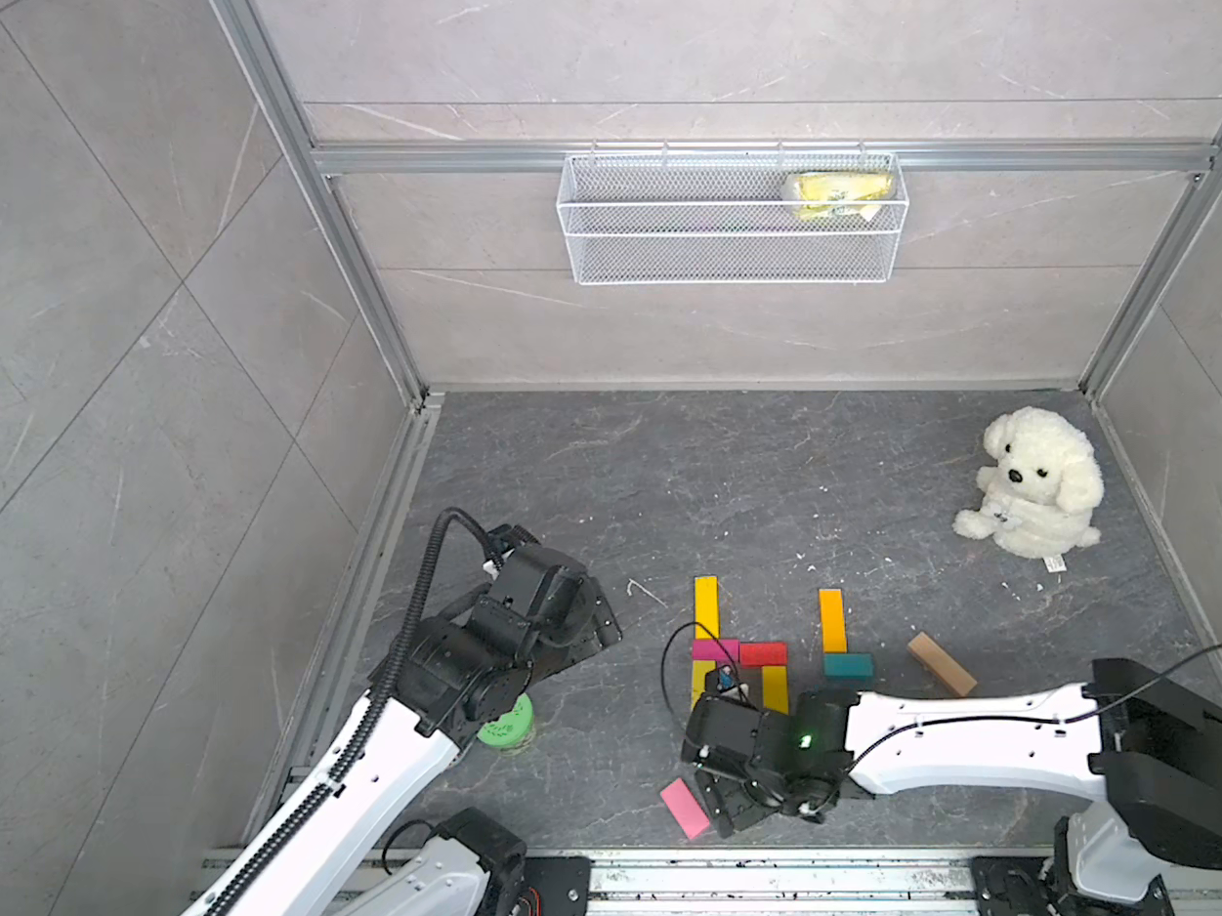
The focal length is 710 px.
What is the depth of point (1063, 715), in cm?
46.7
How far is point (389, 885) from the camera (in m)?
0.576
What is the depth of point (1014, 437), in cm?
91.7
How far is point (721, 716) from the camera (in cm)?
60.8
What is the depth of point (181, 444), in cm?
74.2
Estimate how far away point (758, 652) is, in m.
0.924
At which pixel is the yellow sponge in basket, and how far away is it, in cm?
(814, 192), 87.2 cm
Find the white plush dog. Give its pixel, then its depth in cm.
(1040, 493), 91.0 cm
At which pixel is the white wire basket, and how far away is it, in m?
(781, 217), 0.913 m
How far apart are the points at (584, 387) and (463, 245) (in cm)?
31.2
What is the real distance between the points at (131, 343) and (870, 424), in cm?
96.2
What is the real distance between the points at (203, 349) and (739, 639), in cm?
70.8
